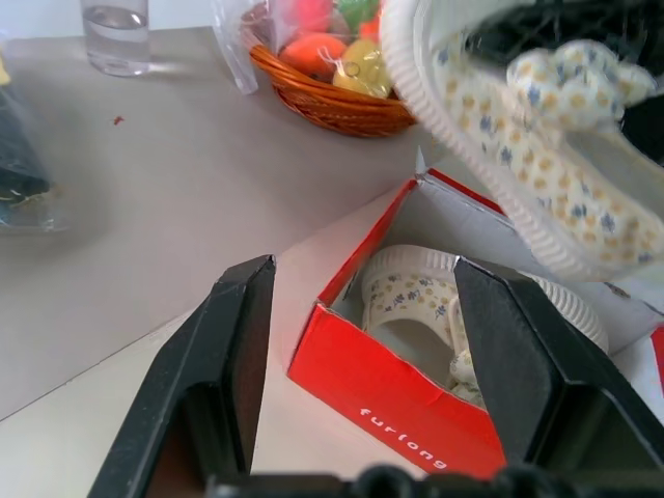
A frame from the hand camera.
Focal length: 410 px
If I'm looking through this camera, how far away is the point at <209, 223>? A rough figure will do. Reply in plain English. The camera is 31 centimetres from the point at <209, 223>.
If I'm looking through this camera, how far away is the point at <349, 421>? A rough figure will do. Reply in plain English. The camera is 23 centimetres from the point at <349, 421>.
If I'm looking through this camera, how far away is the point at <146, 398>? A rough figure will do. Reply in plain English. The camera is 6 centimetres from the point at <146, 398>.
